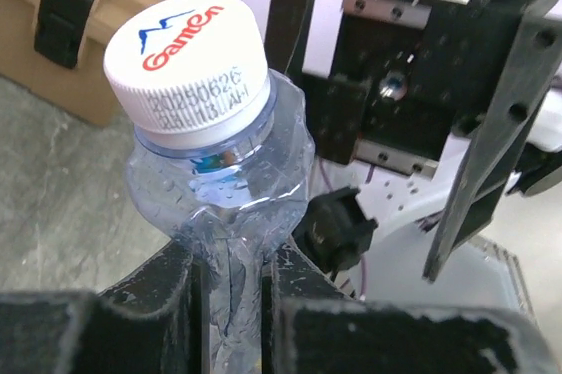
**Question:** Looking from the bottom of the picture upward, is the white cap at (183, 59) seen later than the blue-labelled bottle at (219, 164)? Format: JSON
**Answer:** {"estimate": "yes"}

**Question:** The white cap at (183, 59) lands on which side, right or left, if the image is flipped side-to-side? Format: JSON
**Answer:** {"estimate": "right"}

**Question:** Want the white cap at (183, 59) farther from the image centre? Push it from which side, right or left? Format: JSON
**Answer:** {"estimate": "right"}

